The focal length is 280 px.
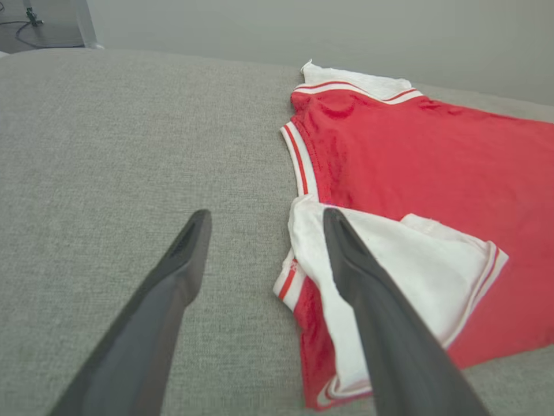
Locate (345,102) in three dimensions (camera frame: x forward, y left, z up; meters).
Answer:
(0.272, -0.066, 0.101)

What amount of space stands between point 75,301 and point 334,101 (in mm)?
255

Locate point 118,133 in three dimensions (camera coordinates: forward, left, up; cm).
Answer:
(20.9, 12.4, 5.8)

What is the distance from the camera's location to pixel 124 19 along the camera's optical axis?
0.47 m

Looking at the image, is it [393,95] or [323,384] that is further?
[393,95]

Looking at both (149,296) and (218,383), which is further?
(218,383)

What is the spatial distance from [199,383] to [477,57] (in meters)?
0.70

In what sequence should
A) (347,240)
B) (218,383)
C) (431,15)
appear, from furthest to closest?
1. (431,15)
2. (218,383)
3. (347,240)

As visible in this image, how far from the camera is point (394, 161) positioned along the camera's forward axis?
24.3cm

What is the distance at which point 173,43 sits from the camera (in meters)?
0.50

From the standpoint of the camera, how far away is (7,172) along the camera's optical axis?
0.17 metres

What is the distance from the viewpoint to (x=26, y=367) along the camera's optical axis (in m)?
0.12

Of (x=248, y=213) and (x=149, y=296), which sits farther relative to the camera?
(x=248, y=213)

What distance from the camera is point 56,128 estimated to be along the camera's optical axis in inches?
7.98

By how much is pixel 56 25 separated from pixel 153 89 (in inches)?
44.59

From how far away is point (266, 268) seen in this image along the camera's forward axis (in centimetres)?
16.7

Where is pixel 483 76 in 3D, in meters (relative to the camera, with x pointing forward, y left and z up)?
(0.579, -0.419, 0.267)

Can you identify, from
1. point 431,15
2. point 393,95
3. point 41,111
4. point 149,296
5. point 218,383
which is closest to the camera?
point 149,296

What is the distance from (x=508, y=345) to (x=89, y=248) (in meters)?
0.25

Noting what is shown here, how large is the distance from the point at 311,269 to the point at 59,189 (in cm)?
16.7

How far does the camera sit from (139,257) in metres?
0.15

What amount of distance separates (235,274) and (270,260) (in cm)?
2.3

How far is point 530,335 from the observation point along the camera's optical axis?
0.568 ft
